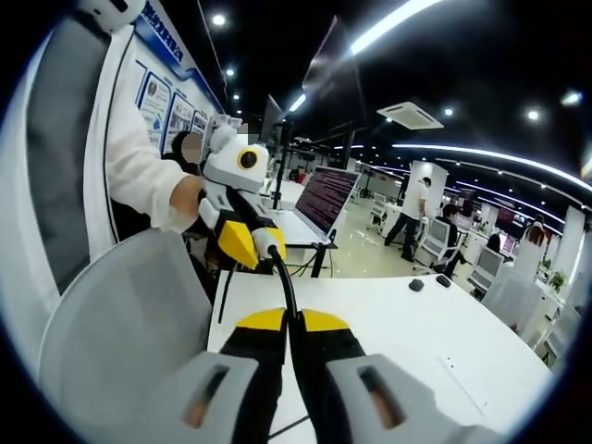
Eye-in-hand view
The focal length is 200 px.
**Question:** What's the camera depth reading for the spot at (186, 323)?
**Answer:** 315 mm.

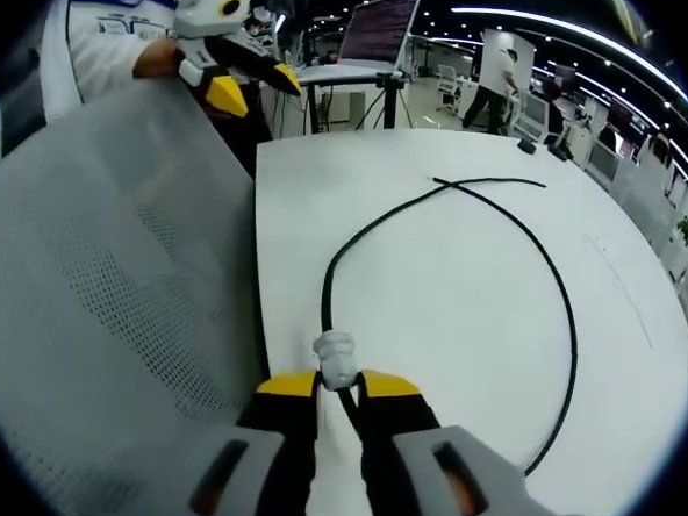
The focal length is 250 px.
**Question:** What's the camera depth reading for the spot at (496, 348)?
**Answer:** 182 mm.

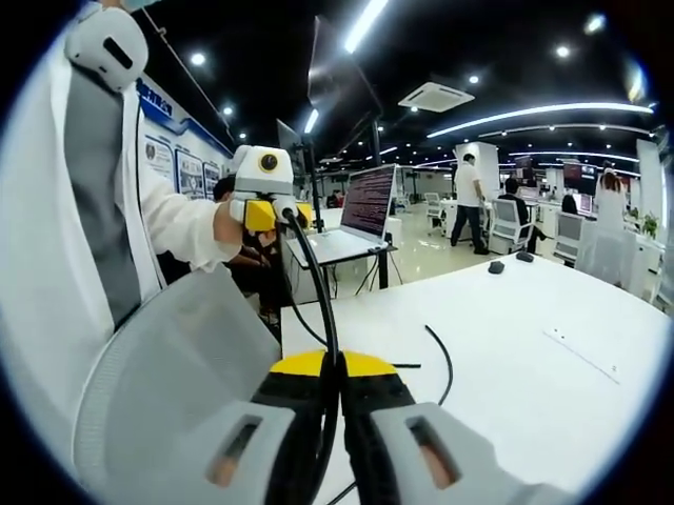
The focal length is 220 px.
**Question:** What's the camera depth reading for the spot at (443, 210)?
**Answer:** 4042 mm.

